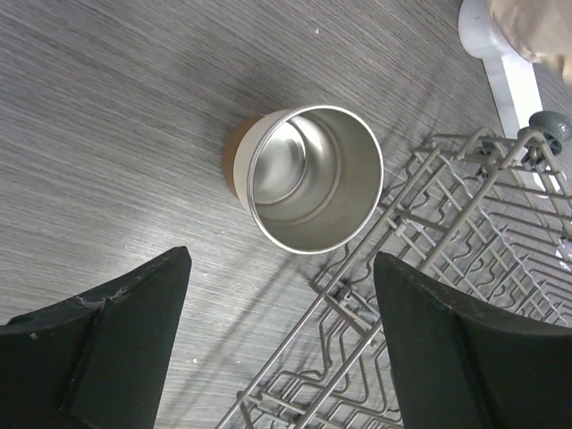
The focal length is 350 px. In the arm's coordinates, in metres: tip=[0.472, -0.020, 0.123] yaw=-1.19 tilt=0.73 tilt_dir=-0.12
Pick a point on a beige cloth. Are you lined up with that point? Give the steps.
Beige cloth: pixel (534, 26)
Going straight down, the gripper lands at: (220, 203)
Gap right in the picture ≈ 0.176 m
Gap up in the picture ≈ 0.115 m
Picture right, in the arm's axes = (cos(yaw), sin(yaw)) = (cos(-1.19), sin(-1.19)) = (0.372, -0.928)
Picture up, in the arm's axes = (-sin(yaw), cos(yaw)) = (0.928, 0.372)
Move = gap right · picture right + gap up · picture up = 0.176 · (0.372, -0.928) + 0.115 · (0.928, 0.372) = (0.172, -0.121) m
Target = tip + move = (0.472, -0.020) + (0.172, -0.121) = (0.644, -0.141) m
Length of the move = √(0.172² + (-0.121)²) = 0.210 m
Lined up (within 0.02 m)? 0.210 ≥ 0.02, so no
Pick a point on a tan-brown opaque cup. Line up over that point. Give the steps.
Tan-brown opaque cup: pixel (302, 167)
Going straight down, the gripper lands at: (220, 203)
Gap right in the picture ≈ 0.062 m
Gap up in the picture ≈ 0.023 m
Picture right, in the arm's axes = (cos(yaw), sin(yaw)) = (cos(-1.19), sin(-1.19)) = (0.372, -0.928)
Picture up, in the arm's axes = (-sin(yaw), cos(yaw)) = (0.928, 0.372)
Move = gap right · picture right + gap up · picture up = 0.062 · (0.372, -0.928) + 0.023 · (0.928, 0.372) = (0.044, -0.049) m
Target = tip + move = (0.472, -0.020) + (0.044, -0.049) = (0.516, -0.069) m
Length of the move = √(0.044² + (-0.049)²) = 0.066 m
Lined up before the move (within 0.02 m)? 0.066 ≥ 0.02, so no
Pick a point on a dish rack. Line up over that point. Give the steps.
Dish rack: pixel (461, 216)
Going straight down, the gripper lands at: (220, 203)
Gap right in the picture ≈ 0.126 m
Gap up in the picture ≈ 0.002 m
Picture right, in the arm's axes = (cos(yaw), sin(yaw)) = (cos(-1.19), sin(-1.19)) = (0.372, -0.928)
Picture up, in the arm's axes = (-sin(yaw), cos(yaw)) = (0.928, 0.372)
Move = gap right · picture right + gap up · picture up = 0.126 · (0.372, -0.928) + 0.002 · (0.928, 0.372) = (0.049, -0.116) m
Target = tip + move = (0.472, -0.020) + (0.049, -0.116) = (0.521, -0.136) m
Length of the move = √(0.049² + (-0.116)²) = 0.126 m
Lined up before the move (within 0.02 m)? 0.126 ≥ 0.02, so no
